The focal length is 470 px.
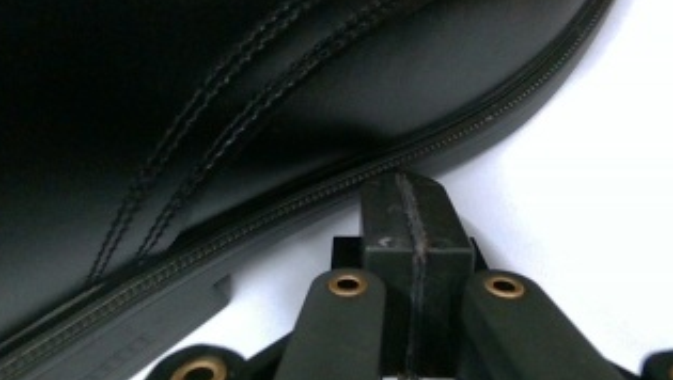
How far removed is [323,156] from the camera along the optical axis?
89 millimetres

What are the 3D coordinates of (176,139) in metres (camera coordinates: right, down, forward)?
(-0.024, -0.007, 0.069)

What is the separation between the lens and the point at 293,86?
0.242ft

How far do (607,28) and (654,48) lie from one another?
0.049ft

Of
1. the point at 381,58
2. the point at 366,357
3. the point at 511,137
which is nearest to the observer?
the point at 366,357

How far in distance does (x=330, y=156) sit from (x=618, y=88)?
9.8 cm

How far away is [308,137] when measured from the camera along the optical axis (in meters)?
0.08

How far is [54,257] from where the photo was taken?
0.230 ft

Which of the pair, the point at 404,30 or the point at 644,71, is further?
the point at 644,71

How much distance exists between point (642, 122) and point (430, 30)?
0.07 m

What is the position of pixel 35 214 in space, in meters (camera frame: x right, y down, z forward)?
(-0.045, 0.004, 0.071)

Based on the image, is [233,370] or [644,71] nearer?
[233,370]

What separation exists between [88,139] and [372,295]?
4.5 cm

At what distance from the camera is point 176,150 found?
0.230 ft

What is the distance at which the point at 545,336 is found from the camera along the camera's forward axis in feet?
0.20

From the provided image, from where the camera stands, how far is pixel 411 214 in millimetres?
86

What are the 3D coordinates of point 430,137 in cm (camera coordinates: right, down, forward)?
(2.1, -1.2, 10.5)

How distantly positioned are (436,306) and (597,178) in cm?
7.3

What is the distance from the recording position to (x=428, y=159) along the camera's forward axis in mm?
107

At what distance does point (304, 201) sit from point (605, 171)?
0.281ft

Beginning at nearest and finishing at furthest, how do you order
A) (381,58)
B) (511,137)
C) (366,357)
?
(366,357) → (381,58) → (511,137)

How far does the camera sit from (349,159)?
9.5 cm

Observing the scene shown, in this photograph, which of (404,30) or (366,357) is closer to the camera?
(366,357)
